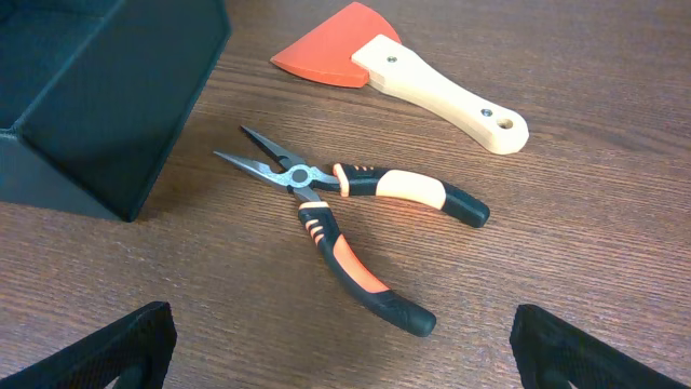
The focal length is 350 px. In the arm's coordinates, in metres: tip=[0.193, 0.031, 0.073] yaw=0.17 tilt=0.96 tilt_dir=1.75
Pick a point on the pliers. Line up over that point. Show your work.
Pliers: at (356, 179)
Going straight down, the gripper lands at: (343, 355)
Offset right in the image: about 0.006 m
Offset up in the image: about 0.090 m
Image right, in the arm's axes = (cos(yaw), sin(yaw)) = (cos(0.17), sin(0.17)) = (0.986, 0.169)
Image up, in the arm's axes = (-sin(yaw), cos(yaw)) = (-0.169, 0.986)
Move = offset right * image right + offset up * image up = 0.006 * (0.986, 0.169) + 0.090 * (-0.169, 0.986) = (-0.009, 0.090) m
Goal = tip + move = (0.193, 0.031) + (-0.009, 0.090) = (0.184, 0.121) m
Distance to move = sqrt((-0.009)^2 + 0.090^2) = 0.090 m
Lined up before moving (within 0.02 m)? 0.090 >= 0.02, so no
